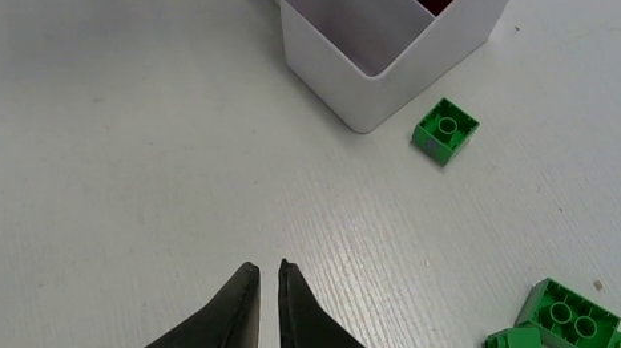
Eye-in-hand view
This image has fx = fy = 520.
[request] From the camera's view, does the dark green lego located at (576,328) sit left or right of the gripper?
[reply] right
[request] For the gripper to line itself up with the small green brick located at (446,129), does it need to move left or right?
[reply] right
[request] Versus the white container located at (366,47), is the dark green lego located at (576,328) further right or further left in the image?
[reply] right
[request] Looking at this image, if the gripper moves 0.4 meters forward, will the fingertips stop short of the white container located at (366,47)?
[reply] Nope
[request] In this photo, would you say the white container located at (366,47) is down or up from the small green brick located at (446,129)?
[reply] up
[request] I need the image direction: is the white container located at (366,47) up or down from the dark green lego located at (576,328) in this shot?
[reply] up
